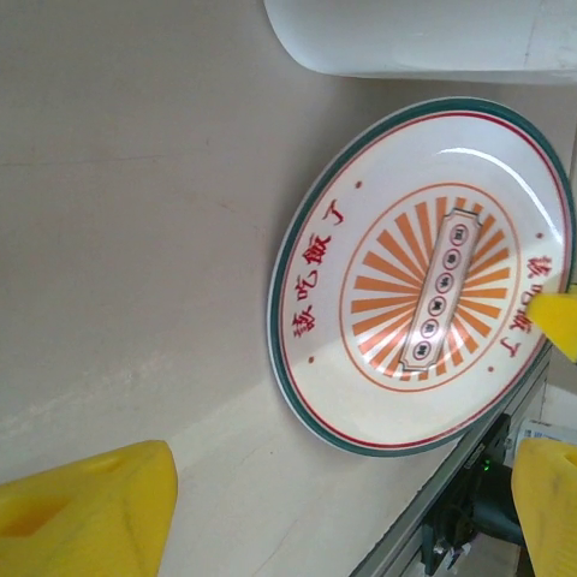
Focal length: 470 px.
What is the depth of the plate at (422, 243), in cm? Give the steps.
Physical size ≈ 17.7 cm
Edge pixels: (348, 450), (490, 102)
Apparent size = √((490 − 348)² + (450 − 102)²) = 376 px
Depth = focal length × physical size / apparent size = 470 × 17.7 / 376 = 22.1 cm
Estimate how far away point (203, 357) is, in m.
0.170
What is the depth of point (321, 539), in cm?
26.6
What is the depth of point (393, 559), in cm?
35.9
